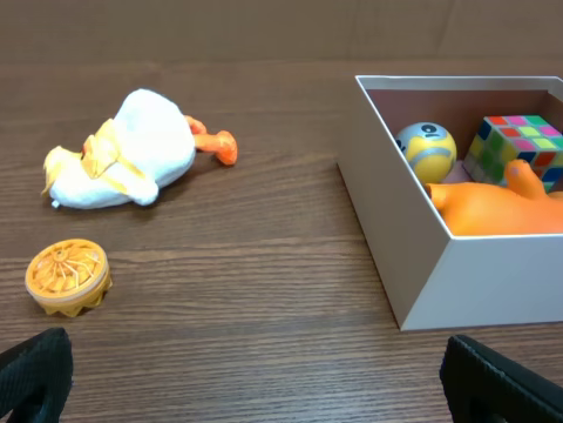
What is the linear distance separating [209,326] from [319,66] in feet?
1.475

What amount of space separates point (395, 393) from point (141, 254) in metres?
0.201

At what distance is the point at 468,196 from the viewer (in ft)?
0.885

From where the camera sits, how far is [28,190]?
0.333 metres

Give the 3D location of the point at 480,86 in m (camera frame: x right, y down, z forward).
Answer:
(0.180, -0.113, 0.355)

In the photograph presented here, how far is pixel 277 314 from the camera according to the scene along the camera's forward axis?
10.28 inches

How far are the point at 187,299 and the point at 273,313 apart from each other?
6.1cm

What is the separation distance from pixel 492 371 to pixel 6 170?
16.47 inches

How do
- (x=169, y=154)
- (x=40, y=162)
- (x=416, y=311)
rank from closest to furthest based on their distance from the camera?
(x=416, y=311)
(x=169, y=154)
(x=40, y=162)

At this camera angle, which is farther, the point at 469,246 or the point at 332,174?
the point at 332,174

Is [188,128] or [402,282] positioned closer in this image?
[402,282]

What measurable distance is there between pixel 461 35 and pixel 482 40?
0.041 meters

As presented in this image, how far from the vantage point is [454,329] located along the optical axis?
0.866 ft

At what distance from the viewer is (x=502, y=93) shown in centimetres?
36.2

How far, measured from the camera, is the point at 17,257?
0.277m

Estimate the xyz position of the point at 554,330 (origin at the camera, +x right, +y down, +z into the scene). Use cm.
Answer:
(18.7, 8.2, 27.0)

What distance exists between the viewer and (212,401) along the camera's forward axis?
8.51 inches

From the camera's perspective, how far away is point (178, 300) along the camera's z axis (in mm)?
262

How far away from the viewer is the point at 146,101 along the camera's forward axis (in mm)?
308

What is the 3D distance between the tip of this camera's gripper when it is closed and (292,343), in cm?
16.0

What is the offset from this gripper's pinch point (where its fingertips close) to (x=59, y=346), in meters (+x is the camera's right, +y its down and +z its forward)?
(-0.046, -0.002, -0.008)

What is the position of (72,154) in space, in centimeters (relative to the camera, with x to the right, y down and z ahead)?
(-17.7, -4.8, 31.1)

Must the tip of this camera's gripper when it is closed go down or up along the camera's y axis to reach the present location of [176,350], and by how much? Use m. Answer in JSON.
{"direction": "down", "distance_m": 0.054}

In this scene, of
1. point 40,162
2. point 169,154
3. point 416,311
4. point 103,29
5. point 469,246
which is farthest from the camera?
point 103,29

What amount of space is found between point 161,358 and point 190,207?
5.48 inches

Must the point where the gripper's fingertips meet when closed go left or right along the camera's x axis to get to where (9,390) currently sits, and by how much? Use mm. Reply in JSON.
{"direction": "left", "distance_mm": 45}

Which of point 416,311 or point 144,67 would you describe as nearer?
point 416,311
